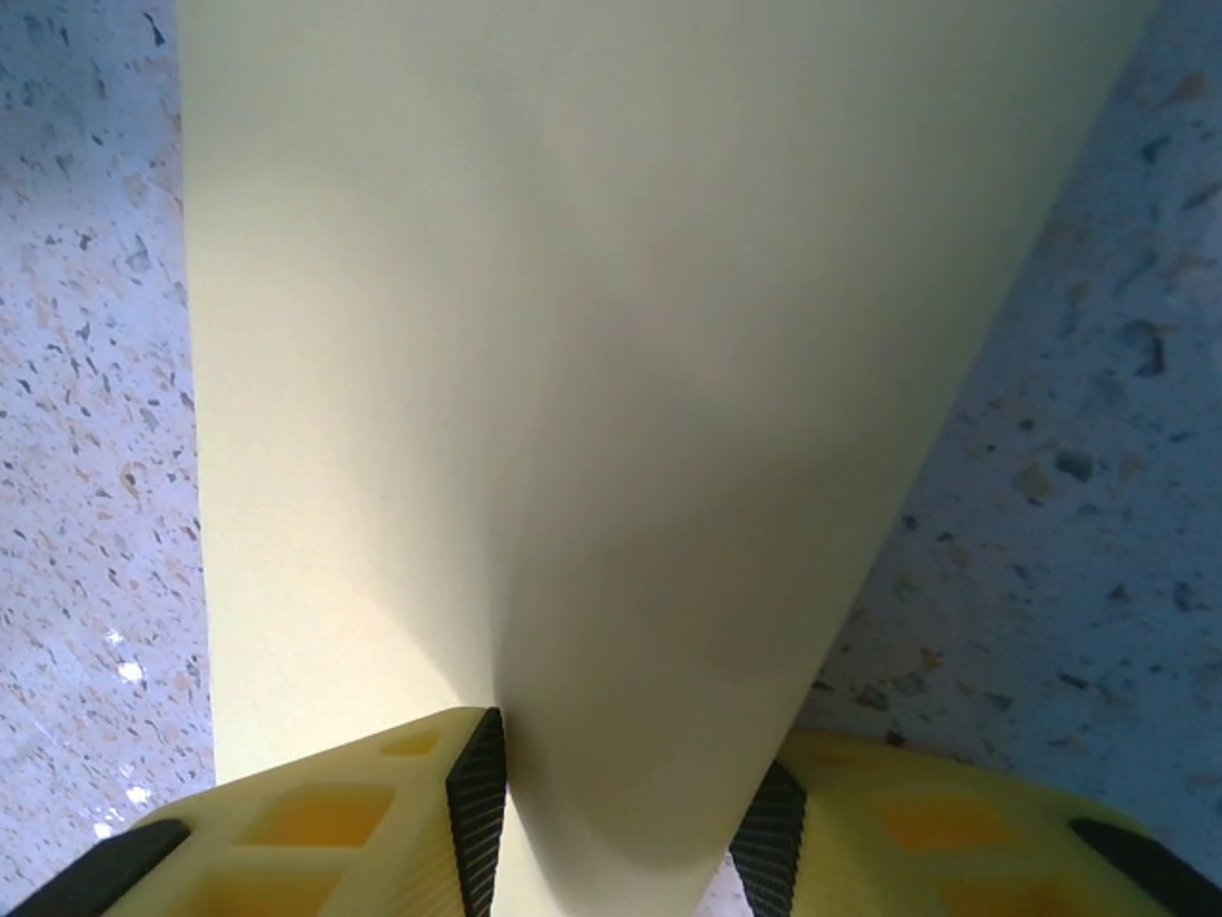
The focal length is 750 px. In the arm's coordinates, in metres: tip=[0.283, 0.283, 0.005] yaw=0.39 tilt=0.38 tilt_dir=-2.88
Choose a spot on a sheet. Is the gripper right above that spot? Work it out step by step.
Sheet: at (573, 383)
Going straight down, the gripper lands at: (624, 743)
Error right in the image ~ -0.004 m
Error up in the image ~ 0.047 m
Image right, in the arm's axes = (cos(yaw), sin(yaw)) = (cos(0.39), sin(0.39)) = (0.925, 0.380)
Image up, in the arm's axes = (-sin(yaw), cos(yaw)) = (-0.380, 0.925)
Move = error right * image right + error up * image up = -0.004 * (0.925, 0.380) + 0.047 * (-0.380, 0.925) = (-0.022, 0.042) m
New position = tip + move = (0.283, 0.283) + (-0.022, 0.042) = (0.261, 0.325) m
Distance to move = sqrt((-0.022)**2 + 0.042**2) = 0.047 m
Lined up (within 0.02 m)? 0.047 >= 0.02, so no
